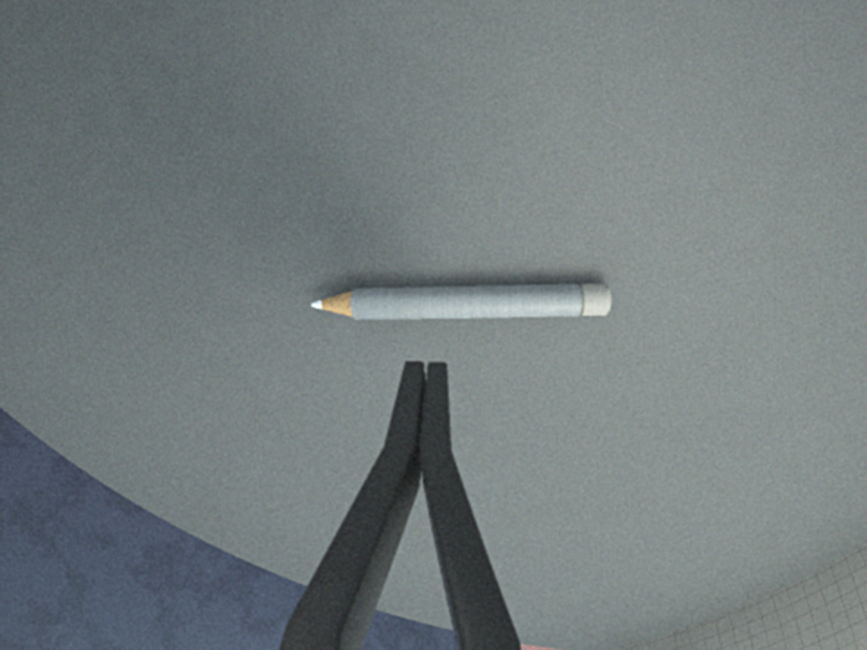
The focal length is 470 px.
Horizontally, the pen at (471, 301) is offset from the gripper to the right.
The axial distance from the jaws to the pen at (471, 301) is 3.4 centimeters.
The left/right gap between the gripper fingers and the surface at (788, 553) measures 31.3 centimeters right.
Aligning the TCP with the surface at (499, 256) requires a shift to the right.
